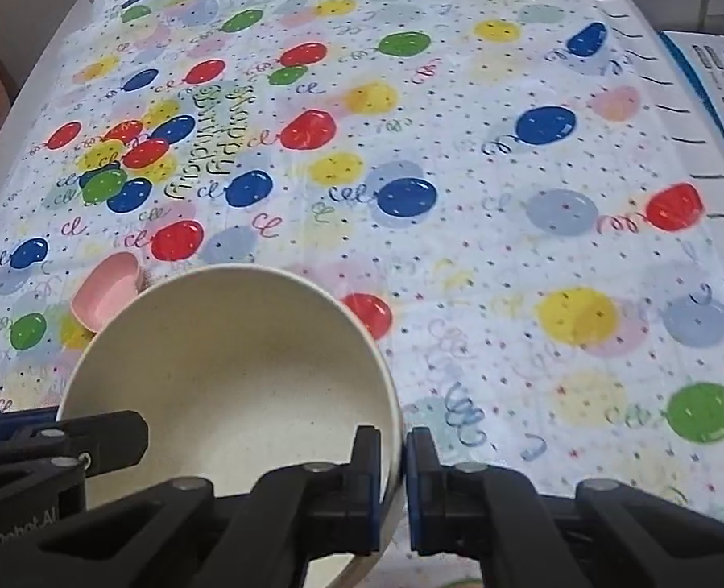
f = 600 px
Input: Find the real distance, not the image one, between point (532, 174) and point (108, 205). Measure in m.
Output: Approximately 0.380 meters.
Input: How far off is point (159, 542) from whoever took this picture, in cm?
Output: Approximately 7.2 centimeters.
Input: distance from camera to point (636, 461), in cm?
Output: Approximately 30.8 centimeters.
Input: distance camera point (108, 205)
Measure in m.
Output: Approximately 0.528 meters.
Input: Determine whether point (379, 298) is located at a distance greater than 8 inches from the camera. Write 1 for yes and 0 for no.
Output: 1
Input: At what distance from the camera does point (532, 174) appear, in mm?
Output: Approximately 435 millimeters.
